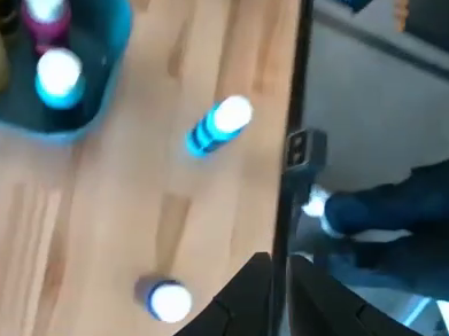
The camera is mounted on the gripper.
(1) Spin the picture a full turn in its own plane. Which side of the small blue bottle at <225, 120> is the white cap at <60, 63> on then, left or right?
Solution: Left.
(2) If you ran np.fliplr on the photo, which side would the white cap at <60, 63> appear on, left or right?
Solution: Right.
